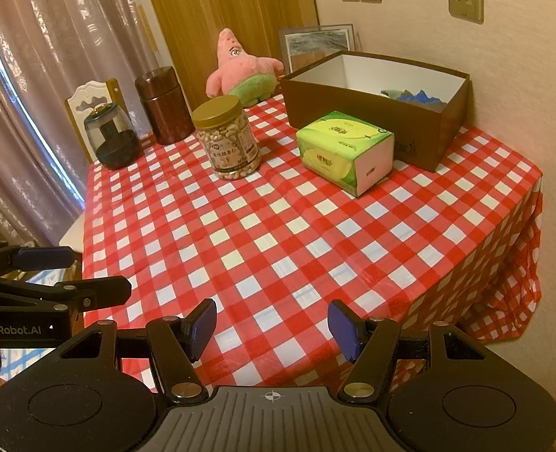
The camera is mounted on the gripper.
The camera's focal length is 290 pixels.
Is pixel [238, 278] nearer than 0.5 metres to the camera or not?

Yep.

Estimate the camera's range to pixel [492, 270]. Answer in m.

0.463 metres.

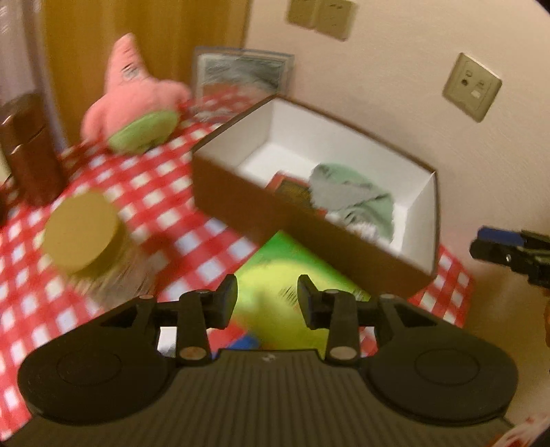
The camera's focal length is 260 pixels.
Is pixel [223, 345] nearer than 0.7 metres to the camera or not?

Yep.

Estimate the camera's range to pixel [294, 176]. Answer in m.

0.477 metres.

